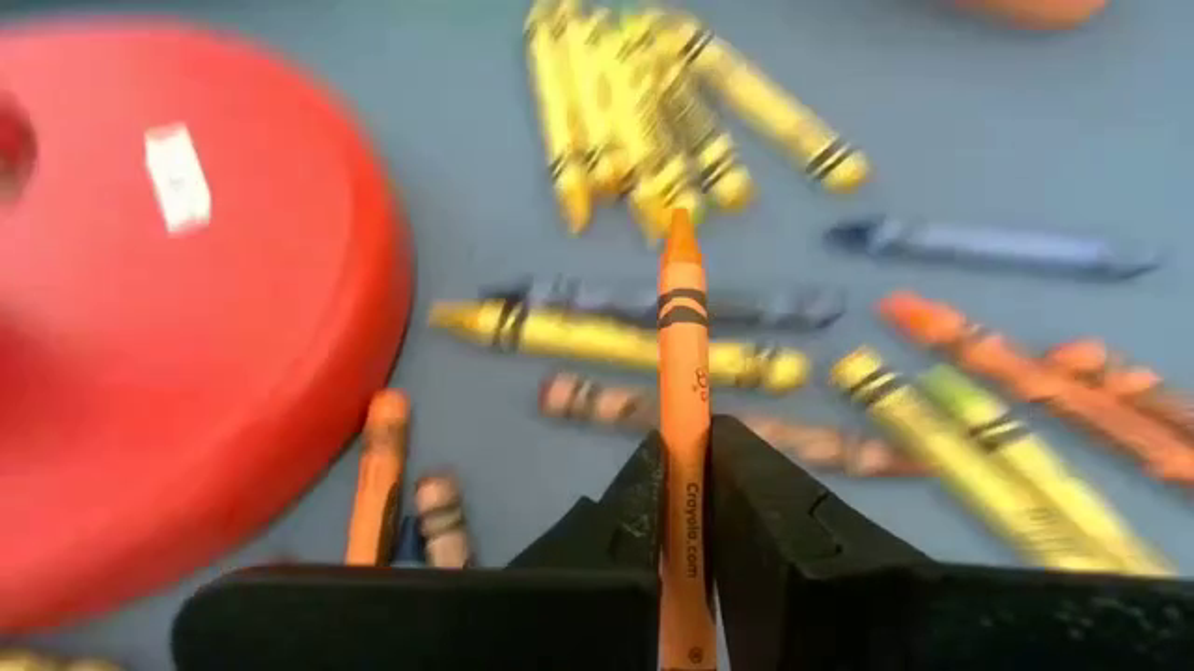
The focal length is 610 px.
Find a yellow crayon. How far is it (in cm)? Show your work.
Location: (1041, 534)
Edge pixels: (955, 490), (985, 457)
Apparent span = sqrt((985 - 955)^2 + (490 - 457)^2) = 45 px
Real span ≈ 1.0 cm
Depth = focal length * real span / apparent span = 610 * 1.0 / 45 = 13.6 cm
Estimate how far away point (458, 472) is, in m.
0.135
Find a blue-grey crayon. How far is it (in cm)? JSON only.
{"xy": [1092, 258], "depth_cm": 16.8}
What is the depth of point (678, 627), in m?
0.084
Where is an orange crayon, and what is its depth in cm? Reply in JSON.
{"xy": [383, 455], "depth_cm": 12.9}
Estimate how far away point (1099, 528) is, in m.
0.131
